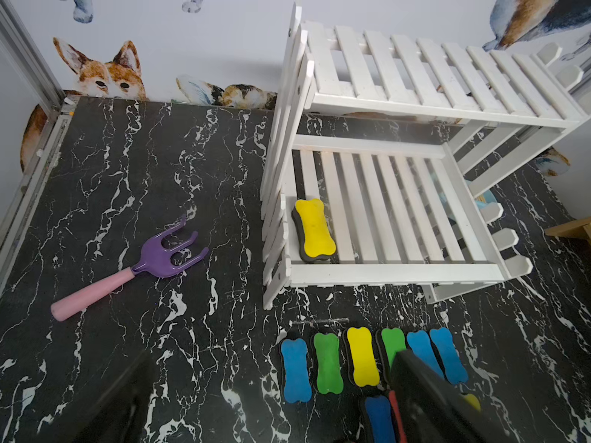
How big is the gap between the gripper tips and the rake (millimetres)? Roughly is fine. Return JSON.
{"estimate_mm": 344}
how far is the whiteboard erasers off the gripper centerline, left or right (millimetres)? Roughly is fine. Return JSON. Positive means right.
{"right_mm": 128}
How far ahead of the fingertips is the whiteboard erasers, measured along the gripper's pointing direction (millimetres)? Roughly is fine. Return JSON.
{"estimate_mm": 178}
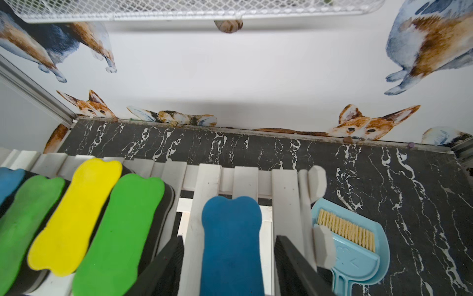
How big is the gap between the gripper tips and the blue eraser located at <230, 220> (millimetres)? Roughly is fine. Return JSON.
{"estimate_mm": 13}
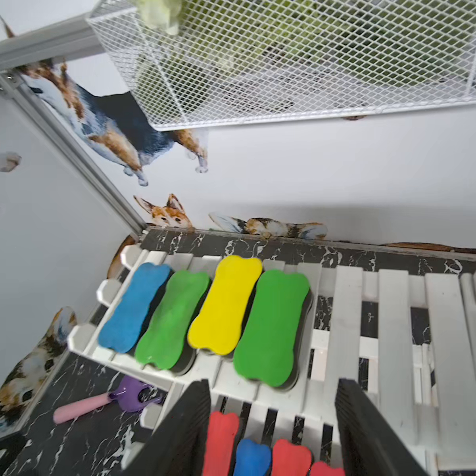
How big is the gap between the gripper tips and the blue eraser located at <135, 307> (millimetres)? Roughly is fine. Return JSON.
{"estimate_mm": 162}
